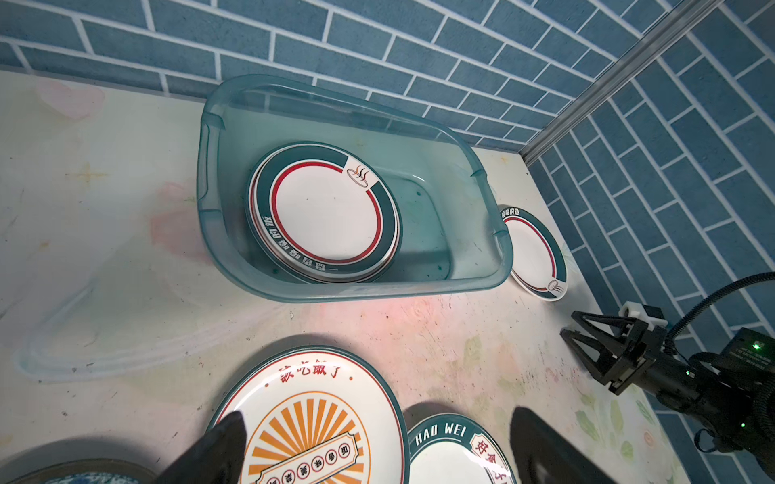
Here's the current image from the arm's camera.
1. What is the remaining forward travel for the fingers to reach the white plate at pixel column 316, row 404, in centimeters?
about 11.9 cm
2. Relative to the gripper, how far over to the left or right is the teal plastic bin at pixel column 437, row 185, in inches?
right: 4.1 in
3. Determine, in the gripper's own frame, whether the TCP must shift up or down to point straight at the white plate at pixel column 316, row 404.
down
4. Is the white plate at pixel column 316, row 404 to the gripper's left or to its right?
left
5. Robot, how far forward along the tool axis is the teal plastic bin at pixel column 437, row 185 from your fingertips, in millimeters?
about 427 mm
